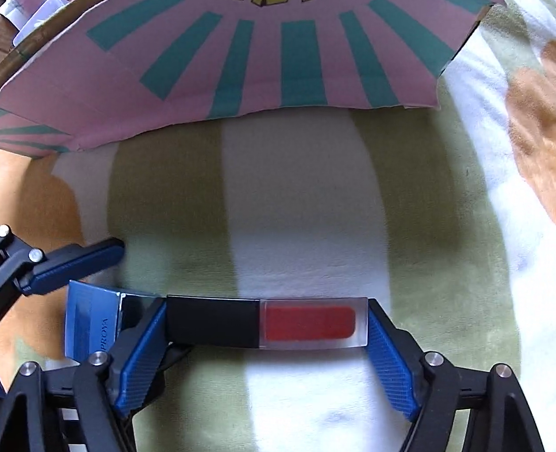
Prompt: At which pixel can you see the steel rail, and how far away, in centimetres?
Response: Steel rail not visible

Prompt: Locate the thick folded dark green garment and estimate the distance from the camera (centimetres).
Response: Not in frame

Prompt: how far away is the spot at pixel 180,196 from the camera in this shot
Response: 12.2 cm

